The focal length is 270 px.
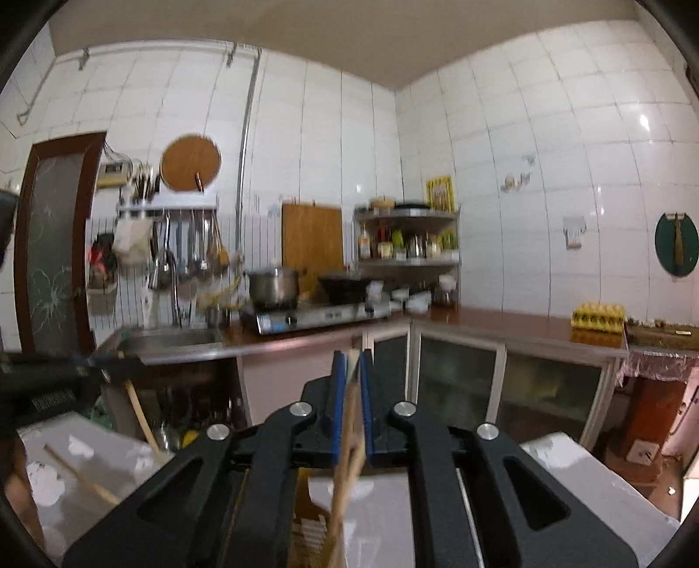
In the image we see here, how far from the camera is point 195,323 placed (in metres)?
1.249

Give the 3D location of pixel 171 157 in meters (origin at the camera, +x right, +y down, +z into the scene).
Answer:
(-0.999, -0.727, 1.133)

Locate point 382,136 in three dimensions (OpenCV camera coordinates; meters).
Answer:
(0.269, -1.280, 2.031)

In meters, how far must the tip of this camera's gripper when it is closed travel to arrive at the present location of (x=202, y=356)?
0.897

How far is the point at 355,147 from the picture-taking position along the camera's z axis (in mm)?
1876

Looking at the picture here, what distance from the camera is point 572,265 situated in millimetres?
1126

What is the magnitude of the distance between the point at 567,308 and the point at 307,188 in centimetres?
177.0

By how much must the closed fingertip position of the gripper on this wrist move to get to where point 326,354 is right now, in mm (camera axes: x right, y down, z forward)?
(-109, 268, 1065)

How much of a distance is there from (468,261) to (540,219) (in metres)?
0.596

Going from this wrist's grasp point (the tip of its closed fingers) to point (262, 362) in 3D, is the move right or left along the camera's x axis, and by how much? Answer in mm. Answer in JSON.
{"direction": "left", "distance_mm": 350}

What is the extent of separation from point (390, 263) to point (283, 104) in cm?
134.3

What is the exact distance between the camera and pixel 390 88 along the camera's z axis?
2.030 metres

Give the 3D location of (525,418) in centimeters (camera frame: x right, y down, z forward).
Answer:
(78.3, 59.0, 91.2)

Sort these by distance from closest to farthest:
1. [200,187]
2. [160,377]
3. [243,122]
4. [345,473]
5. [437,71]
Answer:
[345,473], [160,377], [200,187], [243,122], [437,71]

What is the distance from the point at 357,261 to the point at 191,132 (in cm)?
142.3

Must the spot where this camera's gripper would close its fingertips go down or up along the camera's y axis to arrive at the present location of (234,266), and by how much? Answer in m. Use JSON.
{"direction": "up", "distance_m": 0.148}

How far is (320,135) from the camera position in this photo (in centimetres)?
170.1

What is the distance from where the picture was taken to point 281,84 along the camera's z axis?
1.482 m

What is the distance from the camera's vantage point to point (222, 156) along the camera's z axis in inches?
52.37

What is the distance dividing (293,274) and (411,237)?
40.20 inches

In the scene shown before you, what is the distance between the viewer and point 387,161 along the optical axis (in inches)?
81.25

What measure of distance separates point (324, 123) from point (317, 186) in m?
0.520

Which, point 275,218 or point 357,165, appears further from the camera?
point 357,165

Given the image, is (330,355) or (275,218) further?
(275,218)

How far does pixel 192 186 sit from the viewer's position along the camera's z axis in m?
1.234

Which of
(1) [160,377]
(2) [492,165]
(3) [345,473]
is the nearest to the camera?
(3) [345,473]

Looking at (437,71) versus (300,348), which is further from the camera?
(437,71)
